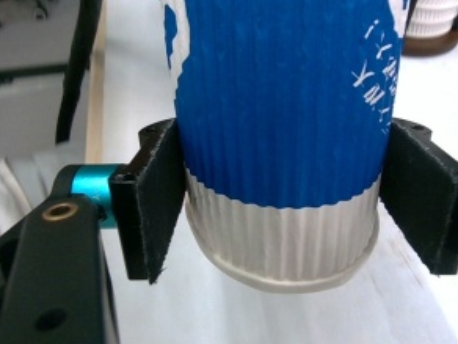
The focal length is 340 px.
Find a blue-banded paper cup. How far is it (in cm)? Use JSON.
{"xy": [284, 40], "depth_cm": 6.6}
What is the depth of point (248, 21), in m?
0.065
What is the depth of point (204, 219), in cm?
9.5
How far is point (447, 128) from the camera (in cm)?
26.0
